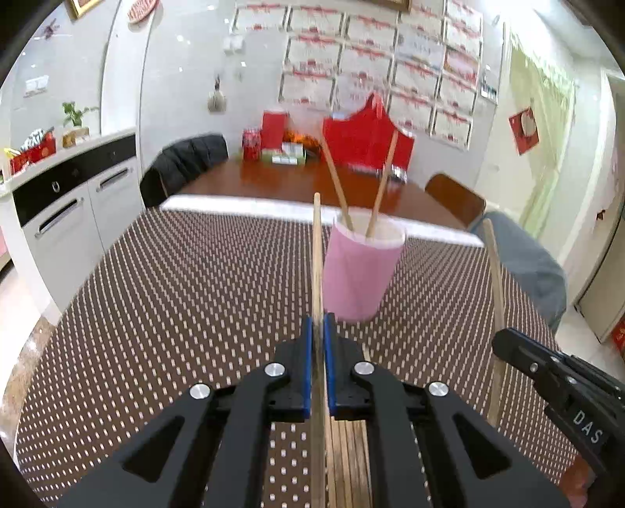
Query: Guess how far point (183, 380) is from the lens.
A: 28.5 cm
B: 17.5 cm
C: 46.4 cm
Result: B
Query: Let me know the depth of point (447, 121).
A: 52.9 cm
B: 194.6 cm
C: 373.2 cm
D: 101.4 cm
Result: D
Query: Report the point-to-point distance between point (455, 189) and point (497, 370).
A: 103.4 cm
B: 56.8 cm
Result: A
